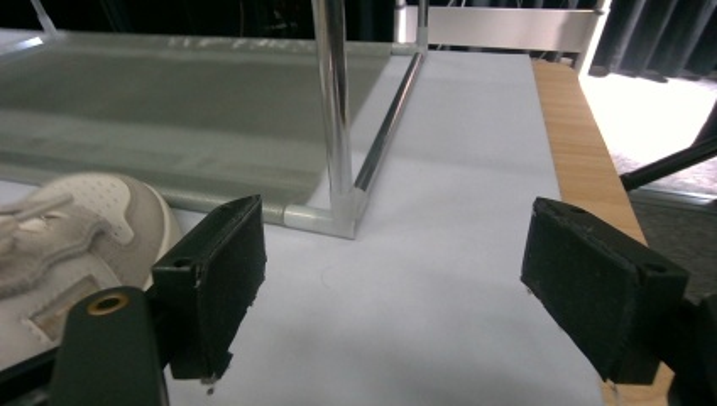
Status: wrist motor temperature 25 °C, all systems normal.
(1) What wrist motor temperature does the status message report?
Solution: The status message reports a wrist motor temperature of 25 °C.
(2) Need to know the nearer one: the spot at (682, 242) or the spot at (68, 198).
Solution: the spot at (68, 198)
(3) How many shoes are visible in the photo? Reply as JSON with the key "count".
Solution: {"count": 1}
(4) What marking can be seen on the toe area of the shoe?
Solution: The toe area has a patch of small perforated dots.
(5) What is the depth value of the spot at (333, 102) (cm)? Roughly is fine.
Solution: 13 centimetres
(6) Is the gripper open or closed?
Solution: It is open.
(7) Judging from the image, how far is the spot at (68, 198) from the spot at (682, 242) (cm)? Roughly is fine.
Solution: 136 centimetres
